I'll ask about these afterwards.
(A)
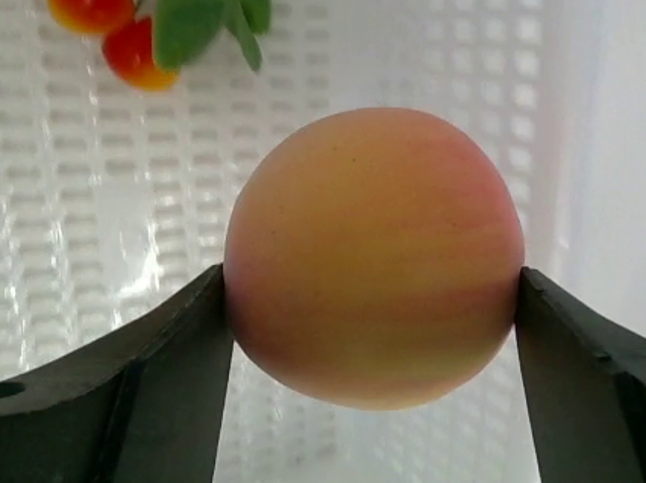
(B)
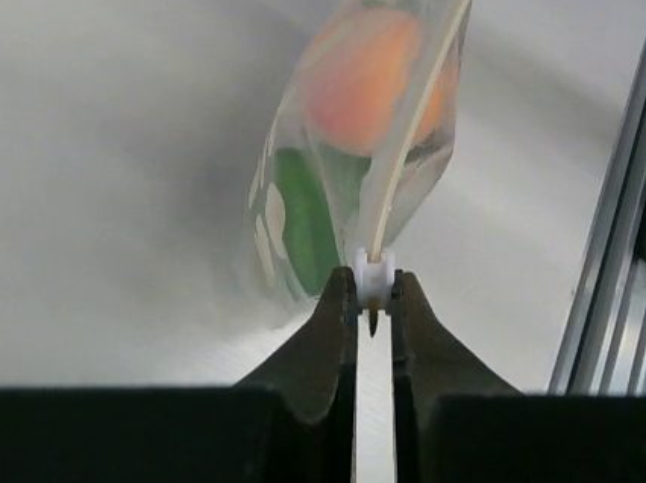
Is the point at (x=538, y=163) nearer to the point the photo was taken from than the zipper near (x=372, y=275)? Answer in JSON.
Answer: {"value": false}
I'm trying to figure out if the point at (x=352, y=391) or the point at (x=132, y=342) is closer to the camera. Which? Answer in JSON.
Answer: {"value": "point at (x=352, y=391)"}
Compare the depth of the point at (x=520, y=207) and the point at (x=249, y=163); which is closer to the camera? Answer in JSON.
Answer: {"value": "point at (x=249, y=163)"}
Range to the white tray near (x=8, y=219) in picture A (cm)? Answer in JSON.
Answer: {"value_cm": 22.3}
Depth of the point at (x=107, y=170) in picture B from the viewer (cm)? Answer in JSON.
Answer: {"value_cm": 40.4}
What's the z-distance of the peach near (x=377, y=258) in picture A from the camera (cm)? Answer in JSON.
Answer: {"value_cm": 12.0}
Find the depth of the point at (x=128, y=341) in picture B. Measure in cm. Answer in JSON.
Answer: {"value_cm": 38.7}
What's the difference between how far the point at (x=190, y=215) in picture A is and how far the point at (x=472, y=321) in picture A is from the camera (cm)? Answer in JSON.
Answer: {"value_cm": 12.2}
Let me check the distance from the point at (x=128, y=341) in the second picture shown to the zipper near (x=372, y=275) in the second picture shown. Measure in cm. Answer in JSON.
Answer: {"value_cm": 28.8}
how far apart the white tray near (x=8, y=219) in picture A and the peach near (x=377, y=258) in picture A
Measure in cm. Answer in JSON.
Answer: {"value_cm": 16.1}
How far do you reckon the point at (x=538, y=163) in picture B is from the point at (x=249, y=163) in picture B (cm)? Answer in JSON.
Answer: {"value_cm": 26.3}
